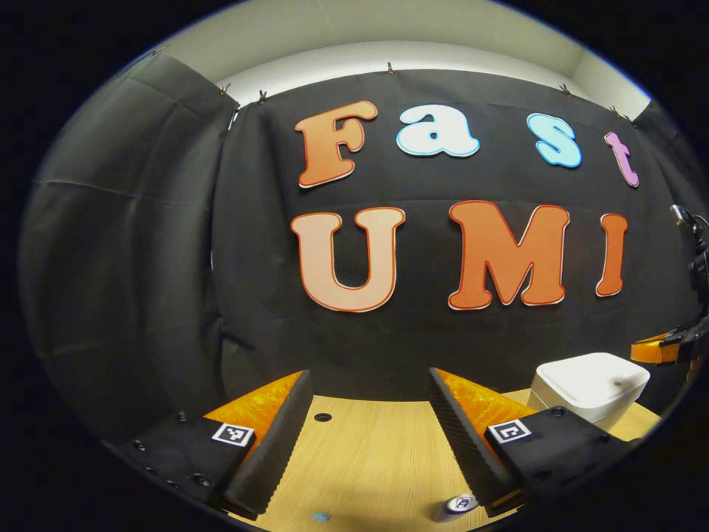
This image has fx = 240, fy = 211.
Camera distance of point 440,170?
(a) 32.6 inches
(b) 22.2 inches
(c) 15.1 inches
b
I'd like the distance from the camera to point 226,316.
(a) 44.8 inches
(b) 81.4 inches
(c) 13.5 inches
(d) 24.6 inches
d
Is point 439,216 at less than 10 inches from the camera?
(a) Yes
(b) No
b
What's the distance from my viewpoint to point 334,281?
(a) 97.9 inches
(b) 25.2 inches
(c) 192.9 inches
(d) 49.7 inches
b
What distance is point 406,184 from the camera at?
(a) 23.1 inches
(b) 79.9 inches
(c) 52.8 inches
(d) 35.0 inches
a
